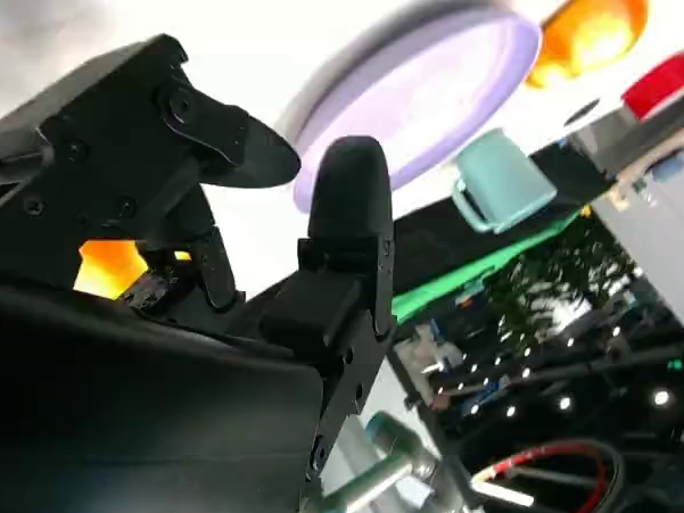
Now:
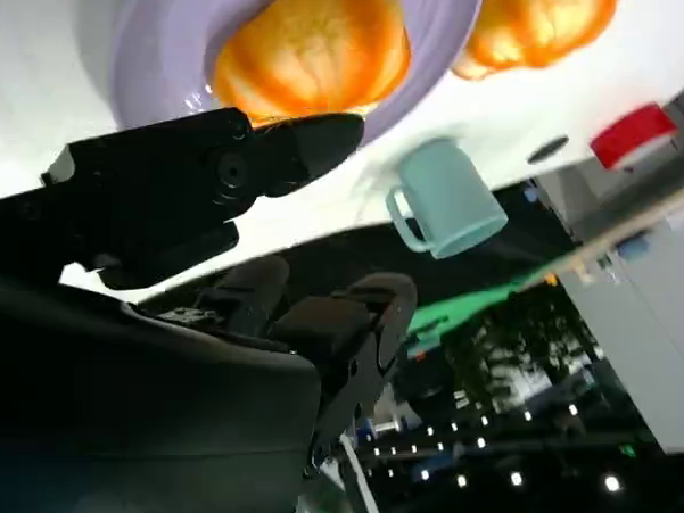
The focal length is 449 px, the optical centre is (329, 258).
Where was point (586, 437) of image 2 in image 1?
[631, 356]
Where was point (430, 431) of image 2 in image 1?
[474, 368]
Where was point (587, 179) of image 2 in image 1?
hidden
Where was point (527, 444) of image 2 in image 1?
[572, 369]
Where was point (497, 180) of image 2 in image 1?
[536, 145]
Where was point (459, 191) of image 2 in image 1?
[513, 176]
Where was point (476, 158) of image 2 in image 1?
[519, 136]
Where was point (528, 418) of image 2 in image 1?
[570, 343]
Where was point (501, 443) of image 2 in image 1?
[546, 370]
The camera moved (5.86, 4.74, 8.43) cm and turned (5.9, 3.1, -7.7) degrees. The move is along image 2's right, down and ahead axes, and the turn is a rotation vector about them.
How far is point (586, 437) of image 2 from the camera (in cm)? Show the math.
Match in image 1: (631, 356)
Lens distortion: small
With the camera's turn undone = (631, 356) rotated by (-5.9, -3.1, 7.7) degrees = (587, 440)
Parallax in y = 440 - 437 = 3 px, too small to triangulate
Depth by eye ~ 396.7 cm
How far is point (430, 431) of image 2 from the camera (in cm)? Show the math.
Match in image 1: (474, 368)
Lens distortion: small
With the camera's turn undone = (474, 368) rotated by (-5.9, -3.1, 7.7) degrees = (433, 434)
Parallax in x = 433 - 430 = 3 px, too small to triangulate
Depth by eye ~ 453.1 cm
